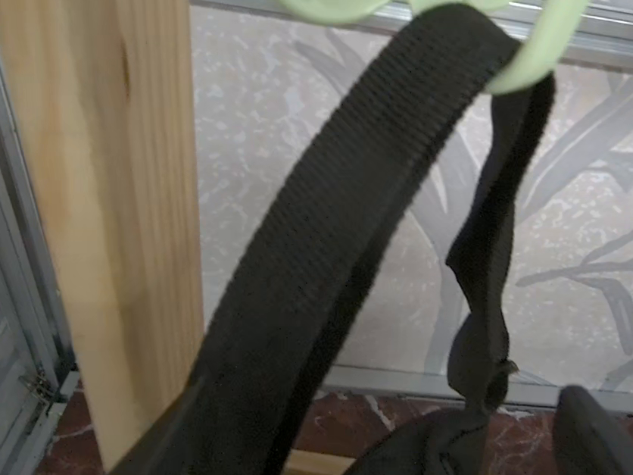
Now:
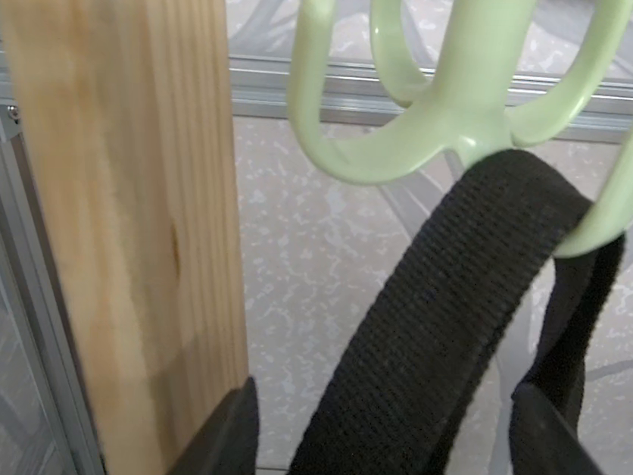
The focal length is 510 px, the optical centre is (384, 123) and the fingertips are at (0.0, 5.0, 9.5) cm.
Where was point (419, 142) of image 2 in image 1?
out of view
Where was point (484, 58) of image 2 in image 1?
out of view
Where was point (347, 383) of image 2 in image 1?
[288, 201]
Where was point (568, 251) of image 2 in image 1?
[501, 86]
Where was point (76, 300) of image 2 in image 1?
[23, 106]
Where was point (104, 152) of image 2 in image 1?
out of view
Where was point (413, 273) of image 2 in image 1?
[357, 106]
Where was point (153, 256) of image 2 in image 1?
[102, 63]
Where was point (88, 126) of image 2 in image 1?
out of view
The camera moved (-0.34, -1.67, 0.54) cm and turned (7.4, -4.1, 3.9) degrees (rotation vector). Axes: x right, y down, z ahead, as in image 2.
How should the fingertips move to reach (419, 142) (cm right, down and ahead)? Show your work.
In image 1: out of view, so can't triangulate
Estimated depth ≈ 10.4 cm
Right of the camera = (x - centre x) · depth / focal length = (419 - 384) · 10.4 / 510 = 0.7 cm
Down from the camera = (y - centre y) · depth / focal length = (142 - 123) · 10.4 / 510 = 0.4 cm
From the fingertips = (right, down, depth) - fingertips = (0.7, 0.4, 10.4) - (0.0, 5.0, 9.5) = (0.7, -4.6, 0.9) cm
Would closing now pinch that exact spot? no
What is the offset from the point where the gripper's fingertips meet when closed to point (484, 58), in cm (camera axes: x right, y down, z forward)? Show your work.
In image 1: out of view, so can't triangulate
Estimated depth ≈ 9.6 cm
Right of the camera = (x - centre x) · depth / focal length = (484 - 384) · 9.6 / 510 = 1.9 cm
Down from the camera = (y - centre y) · depth / focal length = (58 - 123) · 9.6 / 510 = -1.2 cm
From the fingertips = (right, down, depth) - fingertips = (1.9, -1.2, 9.6) - (0.0, 5.0, 9.5) = (1.9, -6.2, 0.1) cm
Would closing now pinch that exact spot? no
